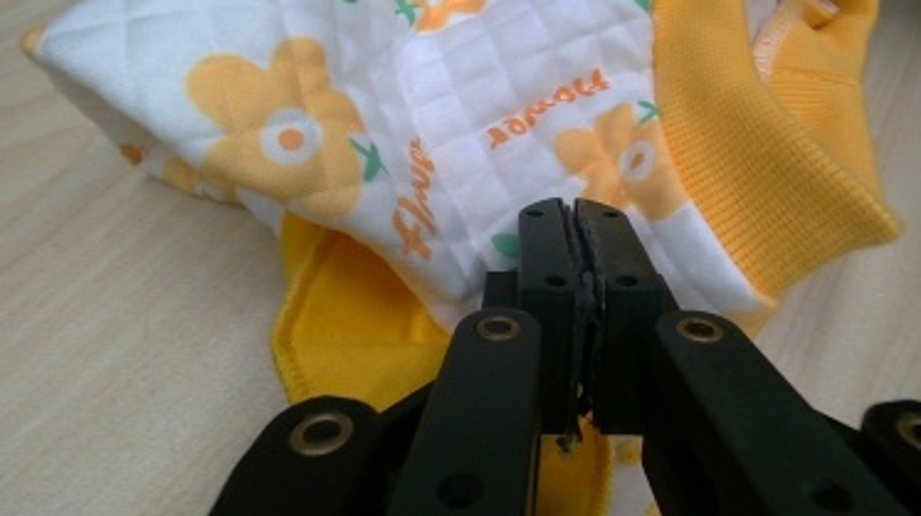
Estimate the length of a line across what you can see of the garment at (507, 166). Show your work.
Actual size ≈ 15.6 cm
Endpoints: (137, 166), (875, 166)
Apparent size = 875 - 137 = 738 px
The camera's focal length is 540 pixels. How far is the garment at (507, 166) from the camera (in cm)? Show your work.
Depth = focal length * actual size / apparent size = 540 * 15.6 / 738 = 11.4 cm
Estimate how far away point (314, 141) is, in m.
0.08
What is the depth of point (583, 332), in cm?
7.8
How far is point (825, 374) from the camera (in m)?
0.12
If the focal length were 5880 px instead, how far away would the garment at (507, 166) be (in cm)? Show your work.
Depth = focal length * actual size / apparent size = 5880 * 15.6 / 738 = 124.3 cm
